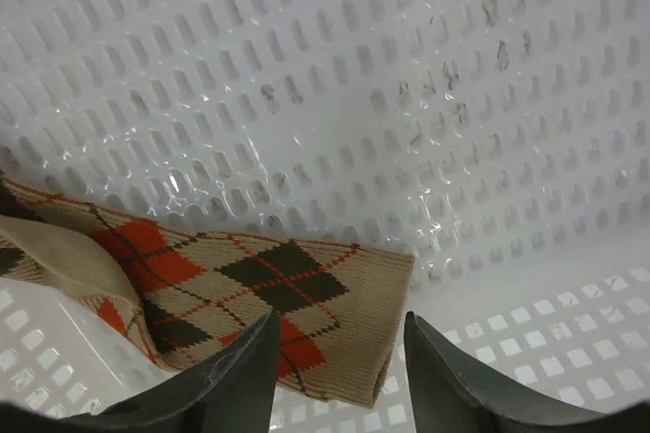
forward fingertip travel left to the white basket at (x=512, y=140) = 70 millimeters.
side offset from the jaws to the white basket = Right 71 millimeters.
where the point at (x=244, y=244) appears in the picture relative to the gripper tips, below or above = Above.
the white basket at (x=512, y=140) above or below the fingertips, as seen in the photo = Above.
